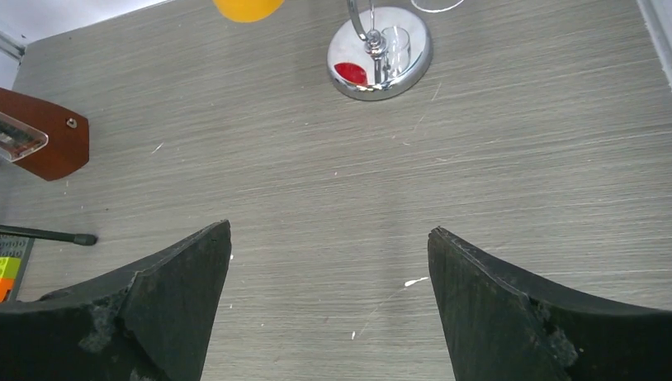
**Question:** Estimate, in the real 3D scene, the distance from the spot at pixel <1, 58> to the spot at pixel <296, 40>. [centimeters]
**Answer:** 73.3

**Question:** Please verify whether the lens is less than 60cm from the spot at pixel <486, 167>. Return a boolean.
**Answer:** True

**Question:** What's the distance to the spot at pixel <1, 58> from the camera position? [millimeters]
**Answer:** 794

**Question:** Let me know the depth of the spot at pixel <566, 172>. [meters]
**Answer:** 0.384

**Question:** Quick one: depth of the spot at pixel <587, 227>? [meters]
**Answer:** 0.361

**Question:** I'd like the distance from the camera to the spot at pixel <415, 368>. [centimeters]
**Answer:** 36.2

